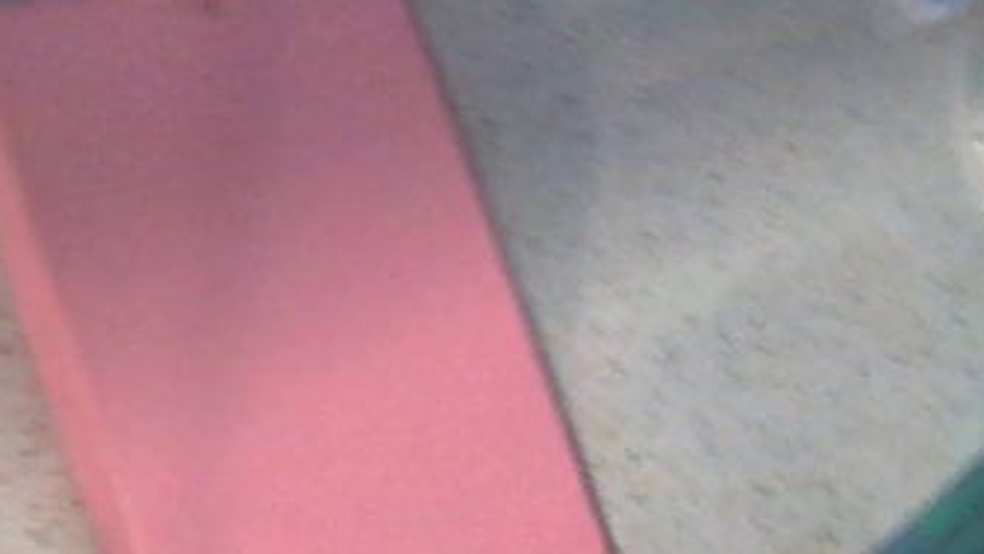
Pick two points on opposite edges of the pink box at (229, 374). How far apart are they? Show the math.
True size ≈ 13.0 cm
Edge pixels: (63, 431), (507, 280)
Apparent size = √((507 - 63)² + (431 - 280)²) = 469 px
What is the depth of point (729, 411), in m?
0.409
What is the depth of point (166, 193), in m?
0.285
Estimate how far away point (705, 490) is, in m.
0.394
